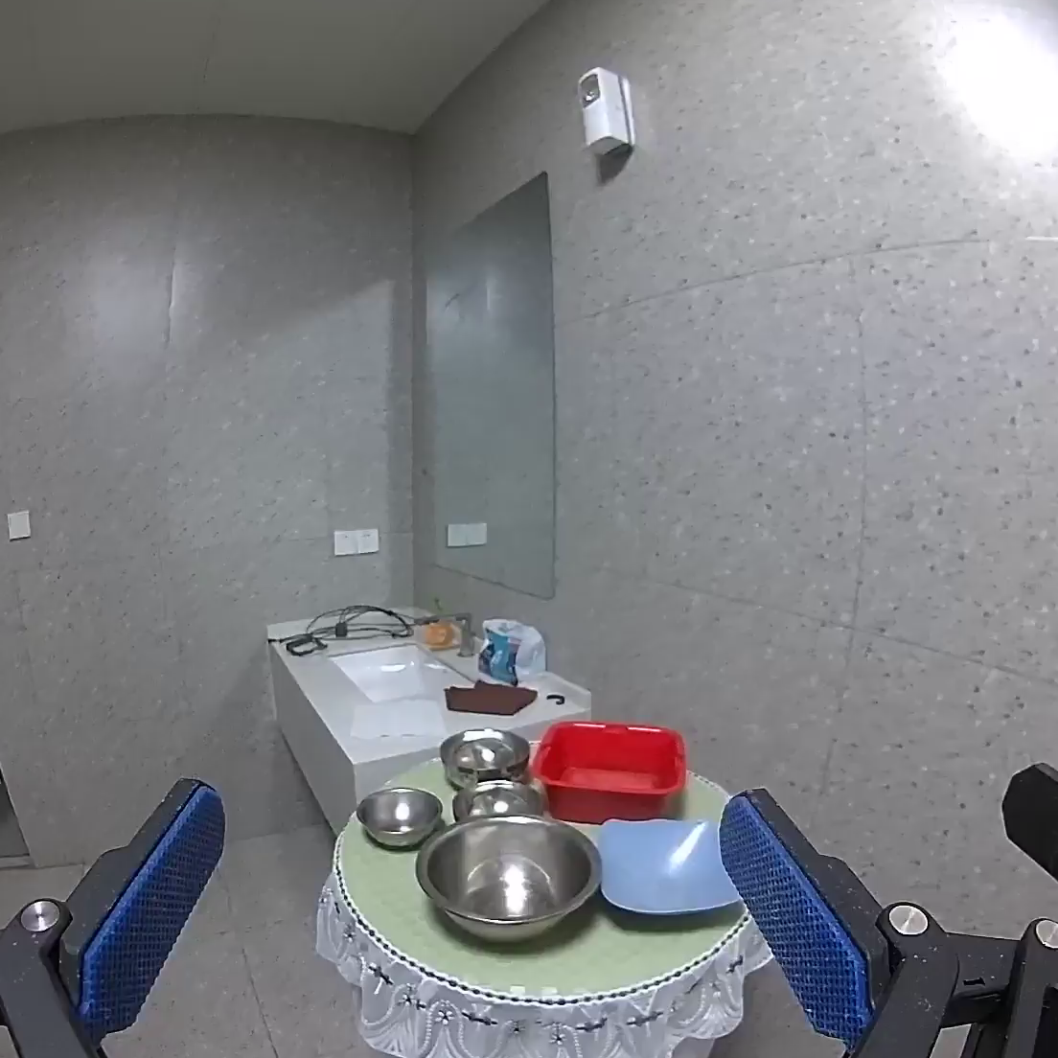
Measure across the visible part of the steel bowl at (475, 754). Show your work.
True size: about 14.6 cm
Edges: (442, 762), (530, 748)
Apparent size = sqrt((530 - 442)^2 + (762 - 748)^2) = 89 px
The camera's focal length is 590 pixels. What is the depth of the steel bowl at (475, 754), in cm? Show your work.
Depth = focal length * true size / apparent size = 590 * 14.6 / 89 = 96.8 cm
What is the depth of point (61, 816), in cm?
185.1
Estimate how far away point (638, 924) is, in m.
0.612
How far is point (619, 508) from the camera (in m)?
1.298
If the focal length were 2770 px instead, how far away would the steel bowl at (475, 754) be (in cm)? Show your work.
Depth = focal length * true size / apparent size = 2770 * 14.6 / 89 = 454.4 cm
